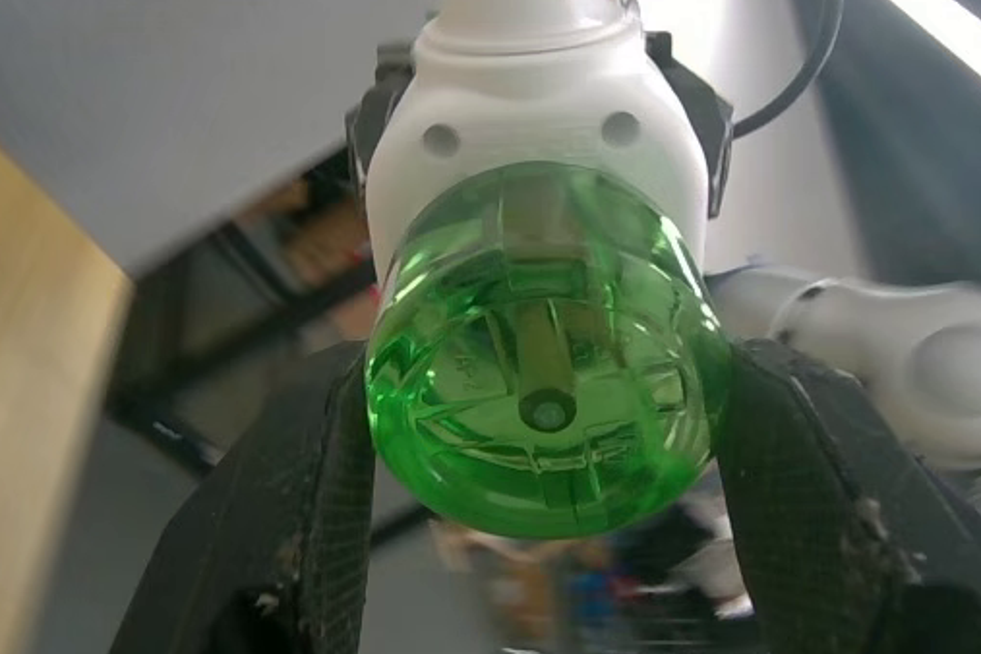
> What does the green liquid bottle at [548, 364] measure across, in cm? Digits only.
3.9
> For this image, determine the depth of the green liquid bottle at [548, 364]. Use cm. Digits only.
8.9
